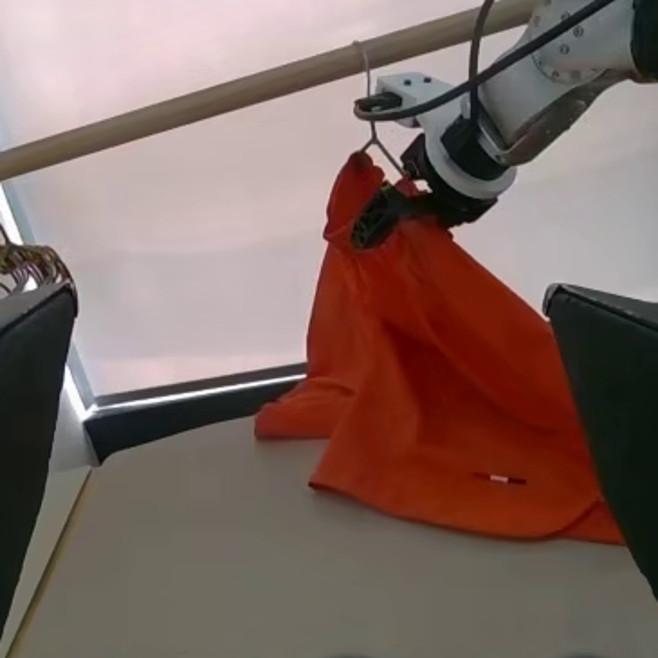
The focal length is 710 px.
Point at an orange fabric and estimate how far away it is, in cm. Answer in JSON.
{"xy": [433, 388], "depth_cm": 57.1}
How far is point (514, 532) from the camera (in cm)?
42.5
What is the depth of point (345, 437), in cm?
55.5
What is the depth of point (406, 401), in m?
0.56
